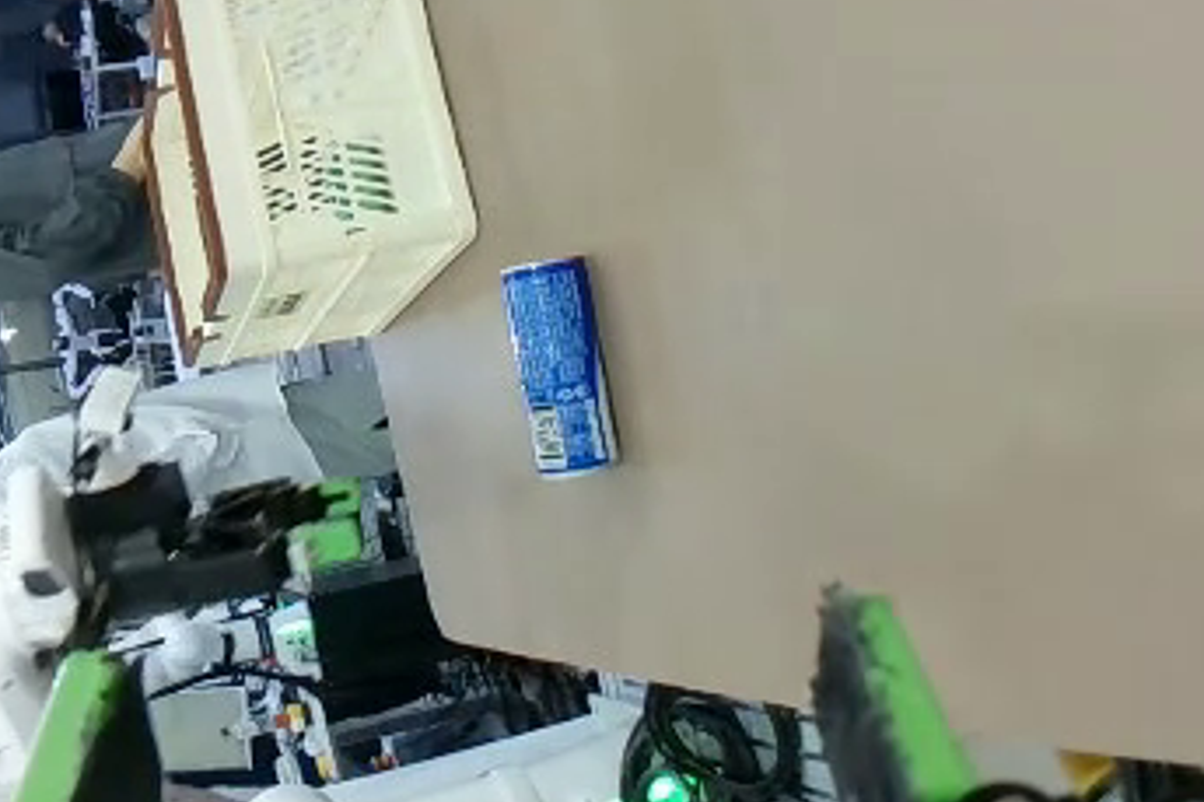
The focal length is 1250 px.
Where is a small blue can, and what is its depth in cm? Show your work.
Position in the image: (551, 295)
Edges: (543, 265), (576, 473)
Size in pixels = sqrt((576 - 543)^2 + (473 - 265)^2) = 211 px
Real size: about 13.2 cm
Distance from the camera = focal length * real size / size in pixels = 1250 * 13.2 / 211 = 78.2 cm
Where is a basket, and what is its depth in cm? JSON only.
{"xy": [309, 190], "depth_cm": 91.6}
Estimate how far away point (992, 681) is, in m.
0.468
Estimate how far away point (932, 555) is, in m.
0.498
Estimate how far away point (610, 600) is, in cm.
82.4
